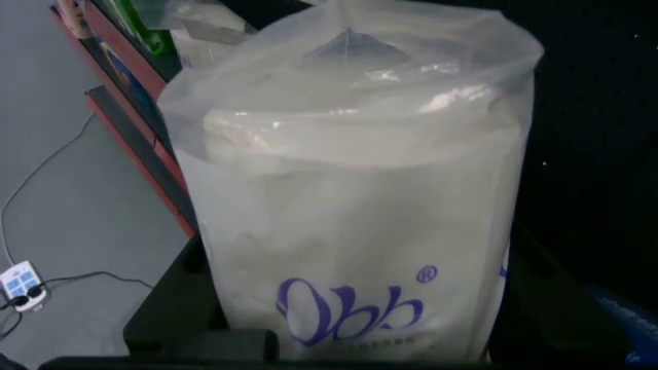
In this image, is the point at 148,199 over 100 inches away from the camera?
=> nope
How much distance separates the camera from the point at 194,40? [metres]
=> 0.342 metres
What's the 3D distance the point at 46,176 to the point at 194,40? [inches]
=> 60.0 inches
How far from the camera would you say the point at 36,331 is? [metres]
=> 1.208 metres
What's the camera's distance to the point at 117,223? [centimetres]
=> 138.5 centimetres
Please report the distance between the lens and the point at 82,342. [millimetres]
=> 1215 millimetres
